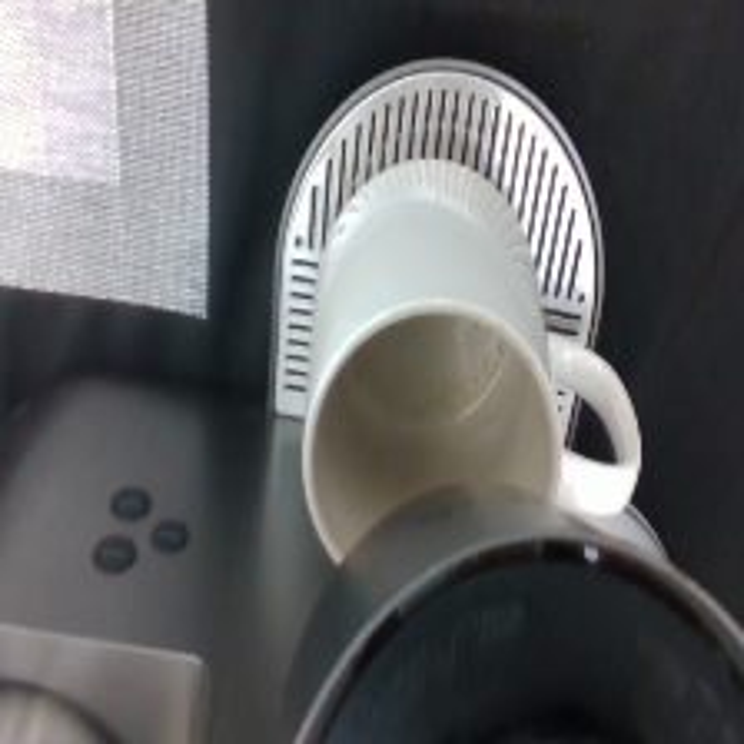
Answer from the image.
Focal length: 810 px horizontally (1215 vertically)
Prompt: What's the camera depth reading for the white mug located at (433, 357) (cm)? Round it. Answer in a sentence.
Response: In this image, the depth of the white mug located at (433, 357) is roughly 38 centimetres.

